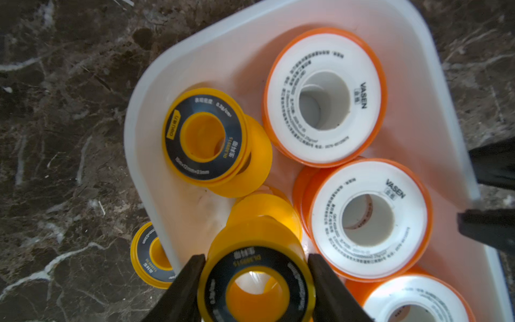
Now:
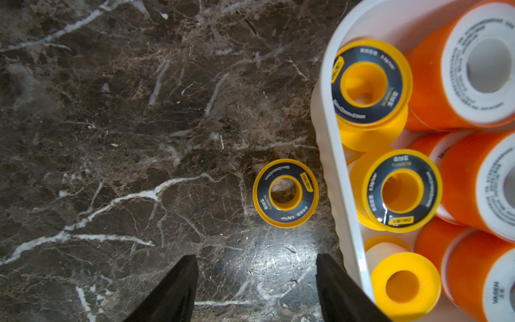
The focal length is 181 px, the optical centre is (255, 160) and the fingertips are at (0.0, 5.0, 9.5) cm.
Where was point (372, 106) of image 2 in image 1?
[214, 160]
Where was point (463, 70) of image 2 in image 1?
[297, 111]
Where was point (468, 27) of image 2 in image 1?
[292, 65]
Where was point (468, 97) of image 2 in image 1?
[309, 138]
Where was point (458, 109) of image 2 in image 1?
[296, 153]
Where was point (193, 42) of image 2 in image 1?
[46, 111]
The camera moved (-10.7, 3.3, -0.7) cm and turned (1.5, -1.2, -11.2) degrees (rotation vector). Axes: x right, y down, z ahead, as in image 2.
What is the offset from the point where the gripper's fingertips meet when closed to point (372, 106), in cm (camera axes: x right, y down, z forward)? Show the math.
In image 1: (214, 160)
Lens distortion: small
With the camera's turn undone = (214, 160) rotated by (-1.5, 1.2, 11.2) degrees = (218, 157)
Disparity in x = 218 − 372 = -154 px
Pixels from centre = 218 − 255 = -37 px
Depth = (focal length × move right − pixels from centre × move ahead) ÷ disparity = (181 × (-10.7) − (-37) × (-0.7)) ÷ (-154) = (-1936.7 − 25.9) ÷ (-154) = -1962.6 ÷ (-154) = 12.7 cm
Right of the camera ≈ 8.2 cm
Down from the camera ≈ -3.6 cm
From the fingertips = (right, down, depth) − fingertips = (8.2, -3.6, 12.7) − (0.0, 5.0, 9.5) = (8.2, -8.6, 3.2) cm
Would closing now pinch that exact spot? no
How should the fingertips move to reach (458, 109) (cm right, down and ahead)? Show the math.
In image 1: (296, 153)
Lens distortion: small
With the camera's turn undone = (296, 153) rotated by (-1.5, 1.2, 11.2) degrees = (300, 166)
Disparity in x = 300 − 458 = -158 px
Pixels from centre = 300 − 255 = 45 px
Depth = (focal length × move right − pixels from centre × move ahead) ÷ disparity = (181 × (-10.7) − 45 × (-0.7)) ÷ (-158) = (-1936.7 − (-31.5)) ÷ (-158) = -1905.2 ÷ (-158) = 12.1 cm
Right of the camera ≈ 13.6 cm
Down from the camera ≈ -3.2 cm
From the fingertips = (right, down, depth) − fingertips = (13.6, -3.2, 12.1) − (0.0, 5.0, 9.5) = (13.6, -8.2, 2.6) cm
Would closing now pinch that exact spot? no
